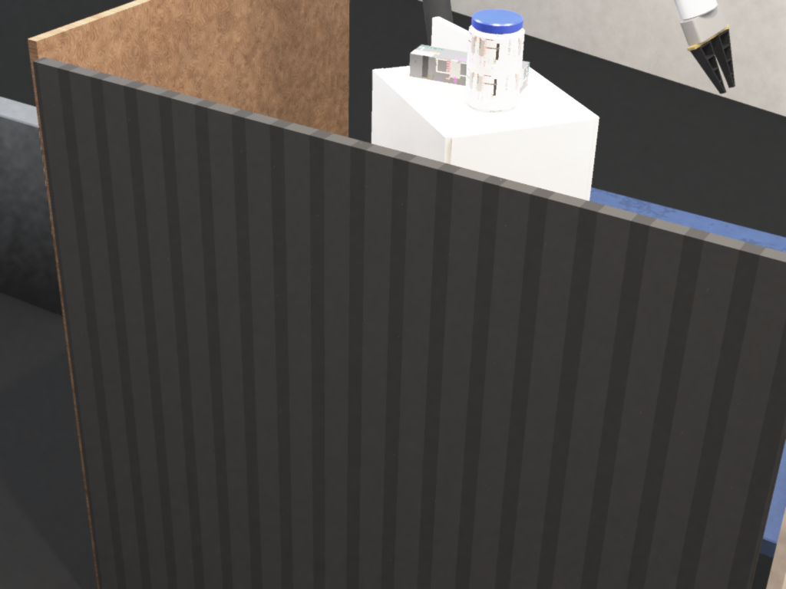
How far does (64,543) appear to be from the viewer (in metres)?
2.873

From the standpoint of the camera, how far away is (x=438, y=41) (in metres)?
2.210

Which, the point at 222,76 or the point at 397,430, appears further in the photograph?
the point at 222,76

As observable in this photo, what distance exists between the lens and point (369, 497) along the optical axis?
64.58 inches

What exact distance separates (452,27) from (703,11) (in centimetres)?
48.5

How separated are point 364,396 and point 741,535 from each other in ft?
1.608

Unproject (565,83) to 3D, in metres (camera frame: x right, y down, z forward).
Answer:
(0.790, -0.966, 5.627)

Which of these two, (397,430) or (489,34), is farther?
(489,34)

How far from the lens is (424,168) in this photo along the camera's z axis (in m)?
1.365

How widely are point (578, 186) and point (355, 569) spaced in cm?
65.5

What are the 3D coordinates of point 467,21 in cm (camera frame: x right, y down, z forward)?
(39.0, -142.8, 640.4)

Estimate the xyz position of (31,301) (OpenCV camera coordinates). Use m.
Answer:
(-1.117, 0.020, 3.796)

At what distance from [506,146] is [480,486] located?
0.518 meters

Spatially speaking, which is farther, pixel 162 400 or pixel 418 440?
pixel 162 400

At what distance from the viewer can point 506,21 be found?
176.0 centimetres

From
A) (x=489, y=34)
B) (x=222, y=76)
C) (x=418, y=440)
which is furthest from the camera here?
(x=222, y=76)

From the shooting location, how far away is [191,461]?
1809 millimetres

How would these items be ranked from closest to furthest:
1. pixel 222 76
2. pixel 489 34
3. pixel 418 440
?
pixel 418 440
pixel 489 34
pixel 222 76

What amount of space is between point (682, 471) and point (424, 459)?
34.4 cm

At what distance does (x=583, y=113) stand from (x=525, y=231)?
1.805 ft

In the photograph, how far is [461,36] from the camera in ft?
7.029

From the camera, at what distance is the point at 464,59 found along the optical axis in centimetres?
190.0

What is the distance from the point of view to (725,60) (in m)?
2.332
